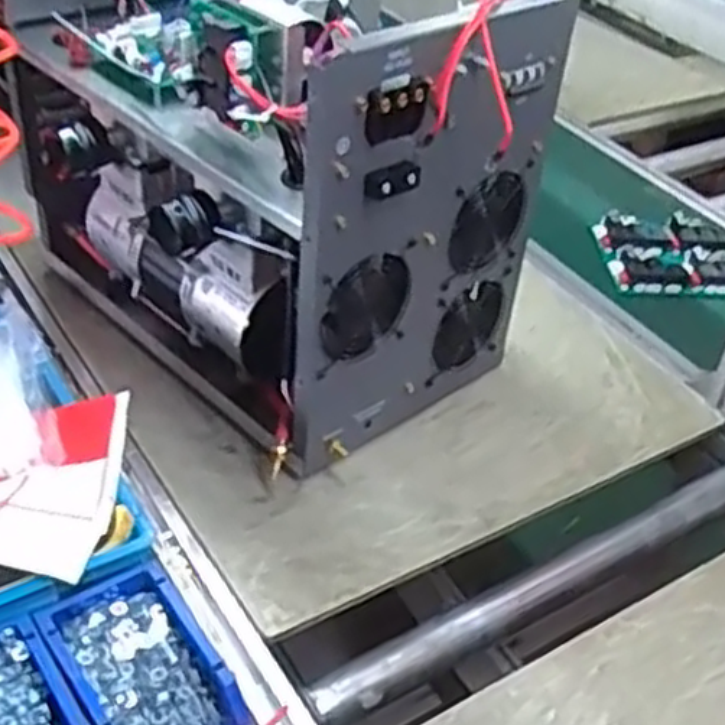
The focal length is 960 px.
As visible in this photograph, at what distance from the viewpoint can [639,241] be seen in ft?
4.690

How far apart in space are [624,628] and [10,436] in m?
0.594

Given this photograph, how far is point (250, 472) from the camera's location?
39.83 inches

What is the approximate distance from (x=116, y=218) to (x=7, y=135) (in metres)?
0.141

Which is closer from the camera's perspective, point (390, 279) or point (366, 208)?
point (366, 208)

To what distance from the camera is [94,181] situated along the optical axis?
1184 millimetres

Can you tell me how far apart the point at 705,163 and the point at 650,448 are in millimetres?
994

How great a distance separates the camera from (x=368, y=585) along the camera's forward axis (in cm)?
90.0

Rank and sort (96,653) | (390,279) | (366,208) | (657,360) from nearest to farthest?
(96,653) < (366,208) < (390,279) < (657,360)

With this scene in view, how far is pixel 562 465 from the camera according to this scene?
3.403 feet

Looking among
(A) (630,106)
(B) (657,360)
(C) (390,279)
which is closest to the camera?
(C) (390,279)

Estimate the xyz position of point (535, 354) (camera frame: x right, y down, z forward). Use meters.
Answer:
(0.219, -0.009, 1.209)

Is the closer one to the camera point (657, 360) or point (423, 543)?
point (423, 543)

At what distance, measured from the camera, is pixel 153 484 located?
1.007m

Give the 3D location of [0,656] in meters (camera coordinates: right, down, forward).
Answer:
(-0.270, 0.221, 0.724)

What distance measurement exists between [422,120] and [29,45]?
548mm

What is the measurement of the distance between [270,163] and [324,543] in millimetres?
365

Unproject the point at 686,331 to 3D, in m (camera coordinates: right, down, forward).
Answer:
(0.452, -0.042, 1.320)

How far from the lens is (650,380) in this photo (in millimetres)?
1171

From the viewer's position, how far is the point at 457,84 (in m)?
0.845

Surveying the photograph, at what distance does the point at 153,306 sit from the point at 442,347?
0.350 m

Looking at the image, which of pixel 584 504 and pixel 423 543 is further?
pixel 584 504

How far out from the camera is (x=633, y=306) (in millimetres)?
1323
